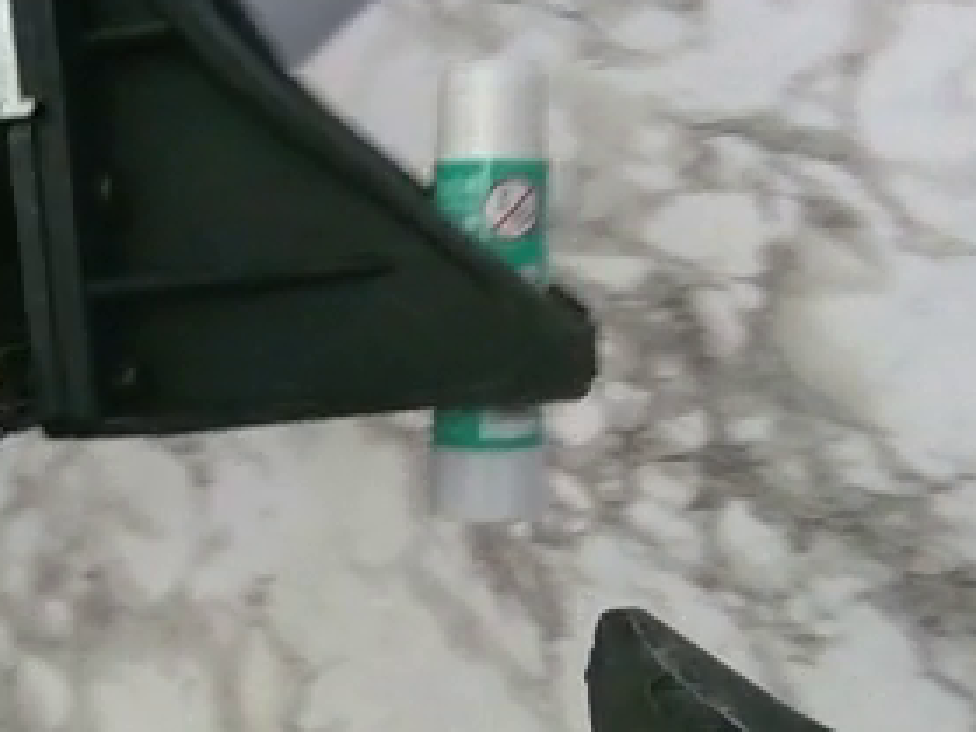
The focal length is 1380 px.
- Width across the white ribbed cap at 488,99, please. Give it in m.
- 0.017 meters
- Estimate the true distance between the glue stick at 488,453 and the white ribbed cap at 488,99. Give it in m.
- 0.057 meters
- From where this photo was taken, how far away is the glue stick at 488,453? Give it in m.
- 0.227 meters
